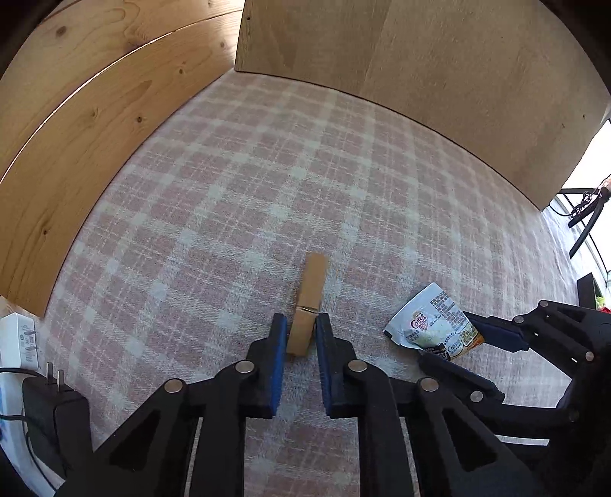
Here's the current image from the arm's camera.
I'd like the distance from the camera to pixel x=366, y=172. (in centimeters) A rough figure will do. 16cm.
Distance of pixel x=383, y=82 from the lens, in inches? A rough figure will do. 9in.
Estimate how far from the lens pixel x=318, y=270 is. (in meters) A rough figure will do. 0.13m.
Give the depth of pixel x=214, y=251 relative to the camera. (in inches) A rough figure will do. 5in.
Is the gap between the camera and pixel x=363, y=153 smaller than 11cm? No.
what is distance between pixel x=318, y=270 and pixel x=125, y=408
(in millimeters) 137mm.
